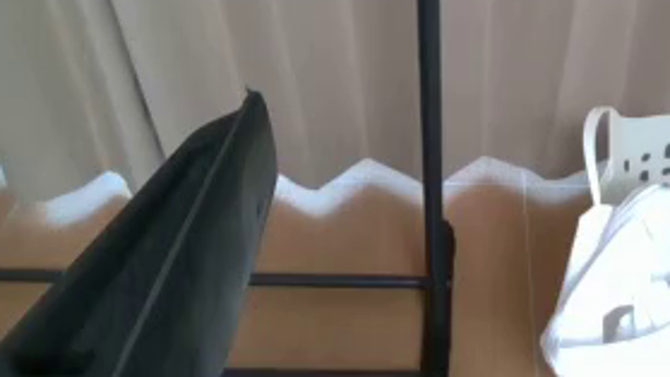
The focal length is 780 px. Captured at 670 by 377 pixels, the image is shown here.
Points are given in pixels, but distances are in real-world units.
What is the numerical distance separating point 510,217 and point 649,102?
303 millimetres

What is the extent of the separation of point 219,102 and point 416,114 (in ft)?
1.000

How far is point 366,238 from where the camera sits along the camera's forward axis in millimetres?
1302

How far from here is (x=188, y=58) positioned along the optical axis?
120.7cm

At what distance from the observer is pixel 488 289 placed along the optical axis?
120.1 cm

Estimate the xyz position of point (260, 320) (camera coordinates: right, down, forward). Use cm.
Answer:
(-10.2, 19.4, 120.4)

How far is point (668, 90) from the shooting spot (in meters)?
1.148

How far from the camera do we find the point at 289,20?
44.54 inches

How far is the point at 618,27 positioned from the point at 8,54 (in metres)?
0.882

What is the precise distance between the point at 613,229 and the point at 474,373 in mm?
404

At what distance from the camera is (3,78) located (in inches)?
48.96

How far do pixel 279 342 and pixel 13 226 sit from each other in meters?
0.513

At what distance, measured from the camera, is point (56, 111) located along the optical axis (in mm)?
1311

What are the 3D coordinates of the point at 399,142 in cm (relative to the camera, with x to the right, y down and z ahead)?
(11.2, -7.6, 131.4)

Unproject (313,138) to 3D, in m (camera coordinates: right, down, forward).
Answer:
(-0.029, -0.081, 1.283)

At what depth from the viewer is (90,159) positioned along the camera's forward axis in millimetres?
1395

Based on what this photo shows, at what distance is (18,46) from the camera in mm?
1221

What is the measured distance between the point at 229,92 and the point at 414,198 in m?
0.351
